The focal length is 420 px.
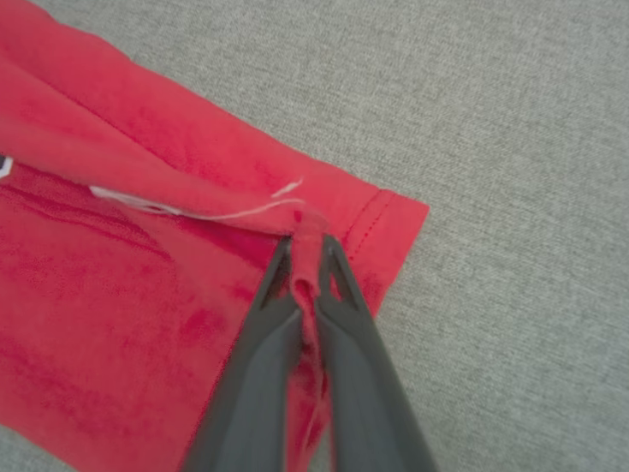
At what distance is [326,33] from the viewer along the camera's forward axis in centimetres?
16.3

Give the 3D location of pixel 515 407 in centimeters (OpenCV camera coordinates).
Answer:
(6.3, 5.4, 14.0)

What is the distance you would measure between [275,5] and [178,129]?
0.068 metres

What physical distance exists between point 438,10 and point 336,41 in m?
0.044

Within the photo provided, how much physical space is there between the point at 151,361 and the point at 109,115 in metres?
0.090

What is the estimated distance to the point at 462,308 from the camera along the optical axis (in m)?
0.145

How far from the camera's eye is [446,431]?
0.140 meters

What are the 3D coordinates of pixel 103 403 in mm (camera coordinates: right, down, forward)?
(-72, 57, 142)

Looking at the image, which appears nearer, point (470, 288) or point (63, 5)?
point (470, 288)

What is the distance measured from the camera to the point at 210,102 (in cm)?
15.2

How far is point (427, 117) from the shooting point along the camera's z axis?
0.512 ft

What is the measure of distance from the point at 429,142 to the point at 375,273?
5.4 centimetres

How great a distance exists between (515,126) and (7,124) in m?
0.187

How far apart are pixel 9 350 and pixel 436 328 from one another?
0.148 meters

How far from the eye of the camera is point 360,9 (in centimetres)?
16.5

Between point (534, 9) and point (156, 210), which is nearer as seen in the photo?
point (156, 210)

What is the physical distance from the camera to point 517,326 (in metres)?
0.143

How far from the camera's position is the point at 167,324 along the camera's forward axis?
0.145m

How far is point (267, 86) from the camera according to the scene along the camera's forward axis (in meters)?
0.159

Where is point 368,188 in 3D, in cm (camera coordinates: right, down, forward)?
(1.8, -1.6, 14.6)
